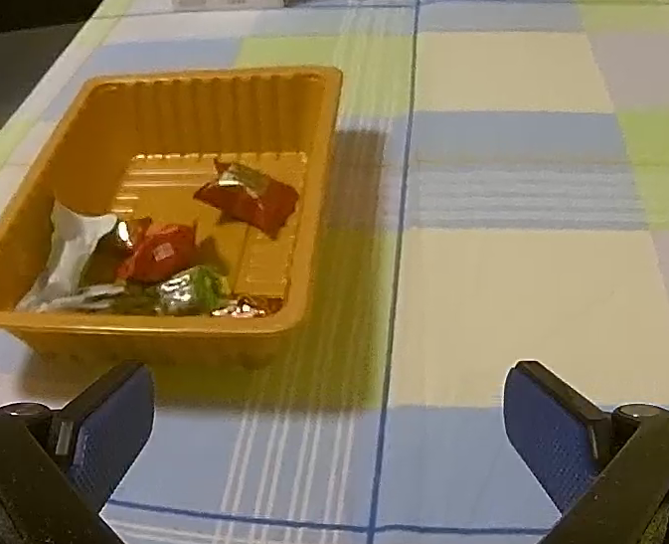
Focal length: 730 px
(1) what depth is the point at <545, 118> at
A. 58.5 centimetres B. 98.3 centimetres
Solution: A.
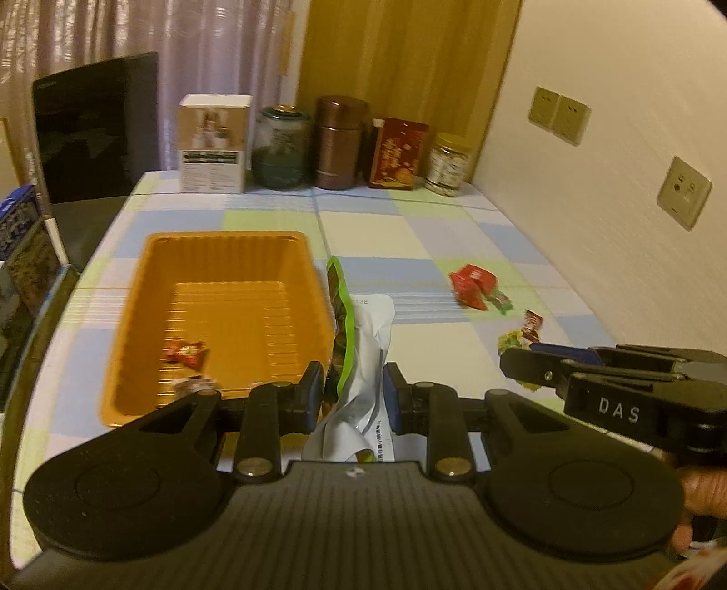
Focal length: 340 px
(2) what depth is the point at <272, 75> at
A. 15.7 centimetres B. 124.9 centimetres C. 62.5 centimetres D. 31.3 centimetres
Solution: B.
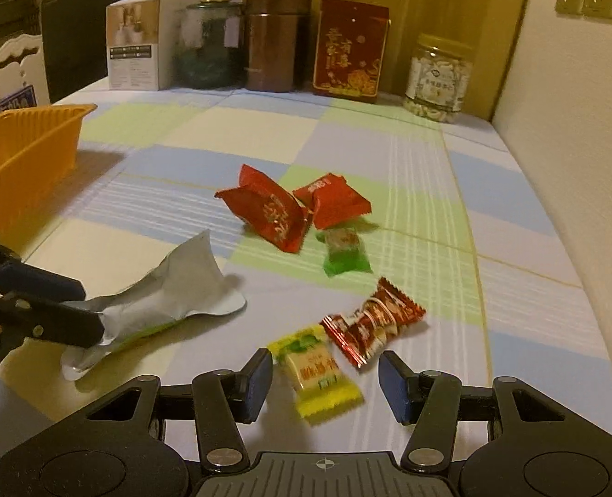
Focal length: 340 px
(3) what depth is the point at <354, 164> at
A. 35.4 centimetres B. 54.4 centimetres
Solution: A.
